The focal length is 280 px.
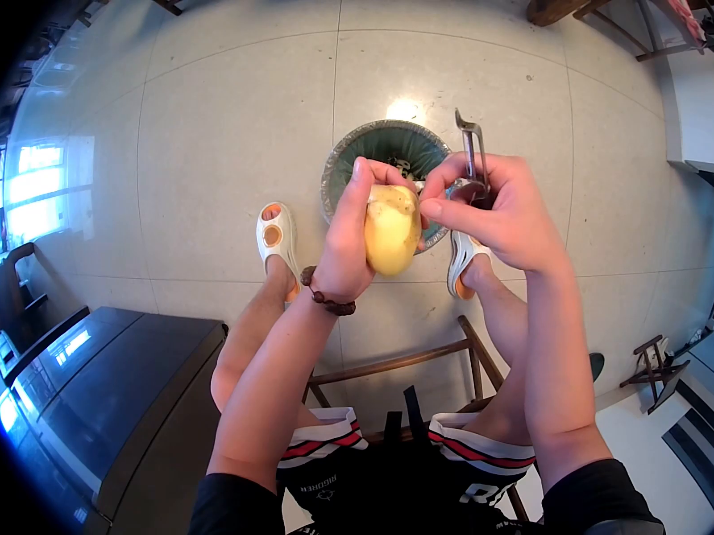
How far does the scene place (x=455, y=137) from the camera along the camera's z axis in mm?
687

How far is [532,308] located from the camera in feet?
0.734

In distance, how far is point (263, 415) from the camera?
245mm

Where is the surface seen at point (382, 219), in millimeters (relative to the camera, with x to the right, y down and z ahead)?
(21, -39, 223)

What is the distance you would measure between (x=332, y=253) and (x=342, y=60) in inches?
28.36

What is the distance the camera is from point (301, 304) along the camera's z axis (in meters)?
0.240

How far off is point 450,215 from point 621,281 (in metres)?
1.204

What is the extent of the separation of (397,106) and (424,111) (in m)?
0.078

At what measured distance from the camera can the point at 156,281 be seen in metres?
0.895

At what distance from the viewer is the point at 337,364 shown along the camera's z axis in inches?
36.81

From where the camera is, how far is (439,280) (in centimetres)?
81.8

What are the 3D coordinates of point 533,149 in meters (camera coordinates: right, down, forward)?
(0.536, -0.370, 0.661)

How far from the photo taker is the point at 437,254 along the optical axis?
0.791m

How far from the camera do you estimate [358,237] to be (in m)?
0.204

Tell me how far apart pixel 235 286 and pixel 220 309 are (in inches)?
4.65

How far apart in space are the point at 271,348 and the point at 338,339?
671mm

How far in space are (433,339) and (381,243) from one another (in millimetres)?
750

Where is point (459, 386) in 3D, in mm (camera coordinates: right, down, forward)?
(398, 482, 973)

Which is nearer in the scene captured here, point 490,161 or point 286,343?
point 490,161
